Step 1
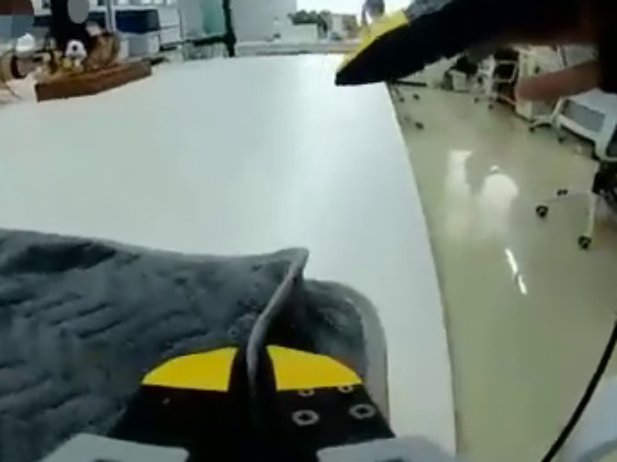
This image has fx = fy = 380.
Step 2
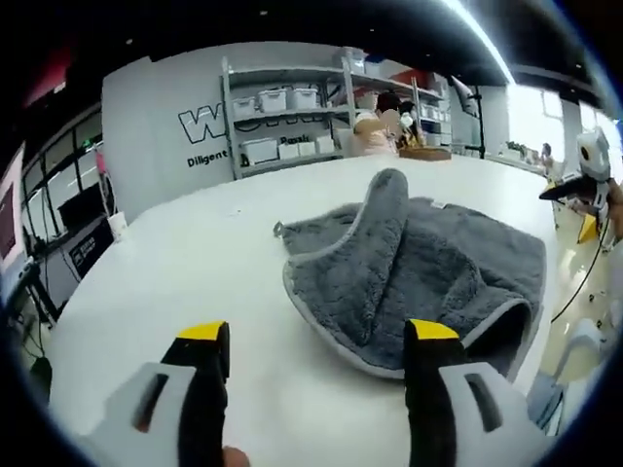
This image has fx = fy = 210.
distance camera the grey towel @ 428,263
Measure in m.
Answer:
0.187
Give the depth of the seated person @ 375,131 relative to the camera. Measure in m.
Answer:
1.325
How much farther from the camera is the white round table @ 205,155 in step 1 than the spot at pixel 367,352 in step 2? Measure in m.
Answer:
0.247
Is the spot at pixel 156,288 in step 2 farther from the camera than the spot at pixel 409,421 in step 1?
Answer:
Yes.
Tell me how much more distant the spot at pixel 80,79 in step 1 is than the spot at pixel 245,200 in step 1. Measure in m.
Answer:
0.559
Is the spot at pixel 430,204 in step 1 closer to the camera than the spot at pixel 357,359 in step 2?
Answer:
No.
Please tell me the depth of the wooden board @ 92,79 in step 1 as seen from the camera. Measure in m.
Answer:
0.836
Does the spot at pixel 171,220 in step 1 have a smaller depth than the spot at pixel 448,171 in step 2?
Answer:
Yes.
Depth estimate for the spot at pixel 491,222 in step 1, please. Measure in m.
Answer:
1.890
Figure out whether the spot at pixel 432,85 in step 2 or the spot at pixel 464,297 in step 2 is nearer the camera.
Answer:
spot at pixel 464,297 in step 2
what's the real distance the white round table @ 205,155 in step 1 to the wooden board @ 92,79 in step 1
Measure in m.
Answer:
0.734
